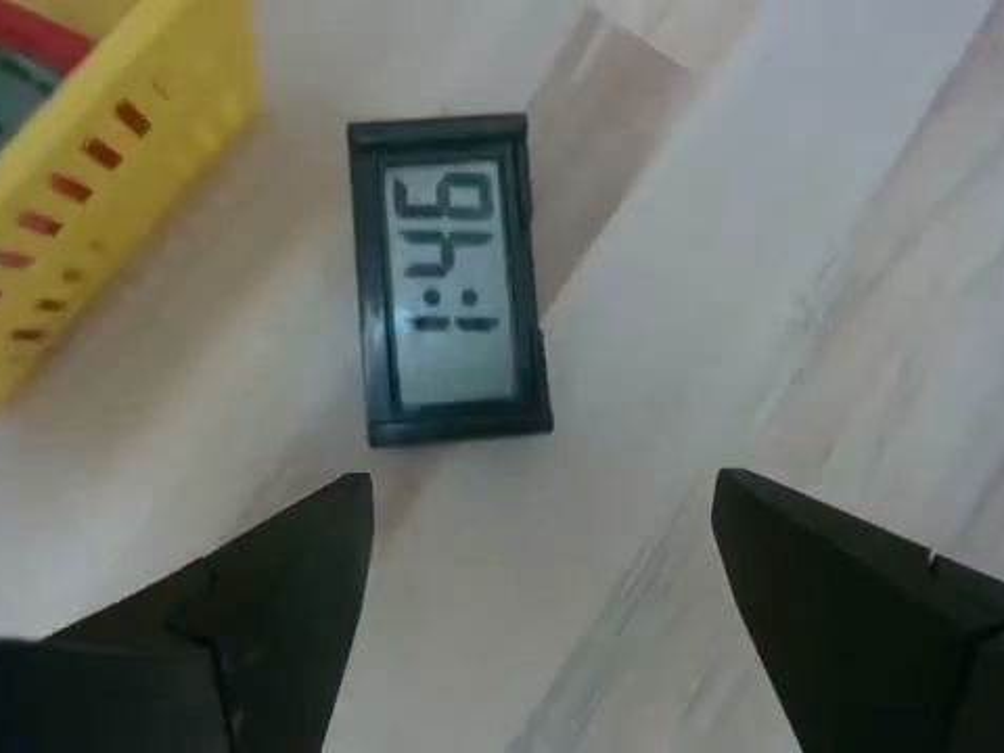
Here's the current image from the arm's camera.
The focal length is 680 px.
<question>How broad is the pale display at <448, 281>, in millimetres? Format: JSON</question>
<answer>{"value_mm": 23}</answer>
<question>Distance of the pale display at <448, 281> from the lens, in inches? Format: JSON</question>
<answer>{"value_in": 5.1}</answer>
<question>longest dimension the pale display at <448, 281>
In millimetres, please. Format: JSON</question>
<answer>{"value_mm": 46}</answer>
